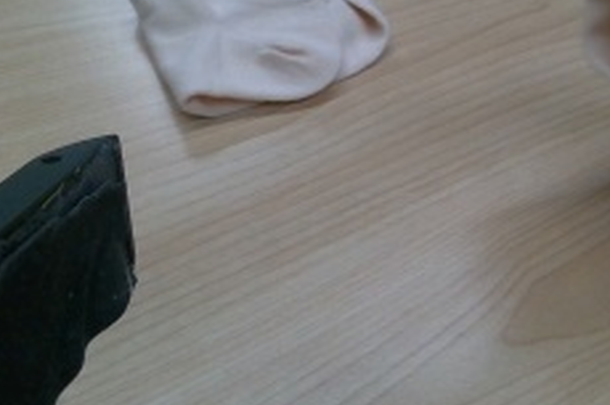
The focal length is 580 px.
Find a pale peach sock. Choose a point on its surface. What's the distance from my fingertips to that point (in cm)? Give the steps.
Where the fingertips would meet: at (402, 181), depth: about 11.2 cm
Pale peach sock: at (258, 41), depth: about 23.5 cm
Forward = object depth - fingertip depth = 23.5 - 11.2 = 12.3 cm
Right of the fingertips: about -4.7 cm
Down from the fingertips: about -5.0 cm
Total distance = sqrt(forward^2 + right^2 + down^2) = sqrt(12.3^2 + (-4.7)^2 + (-5.0)^2) = 14.1 cm
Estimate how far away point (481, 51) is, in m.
0.265
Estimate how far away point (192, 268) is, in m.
0.172
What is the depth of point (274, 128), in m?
0.217
